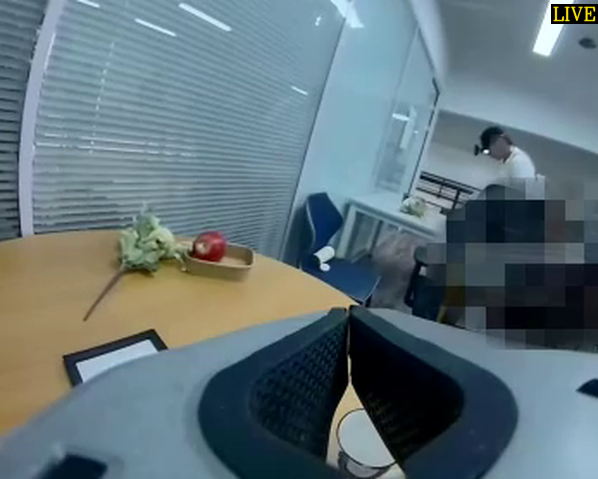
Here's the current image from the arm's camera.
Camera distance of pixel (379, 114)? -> about 1.79 m
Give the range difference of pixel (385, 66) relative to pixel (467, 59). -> about -1.25 m
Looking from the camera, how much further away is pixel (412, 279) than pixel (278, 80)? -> about 0.49 m
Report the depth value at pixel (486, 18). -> about 1.88 m
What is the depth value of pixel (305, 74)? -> about 1.01 m
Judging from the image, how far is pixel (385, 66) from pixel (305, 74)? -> about 0.94 m
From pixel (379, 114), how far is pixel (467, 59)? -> about 2.72 m
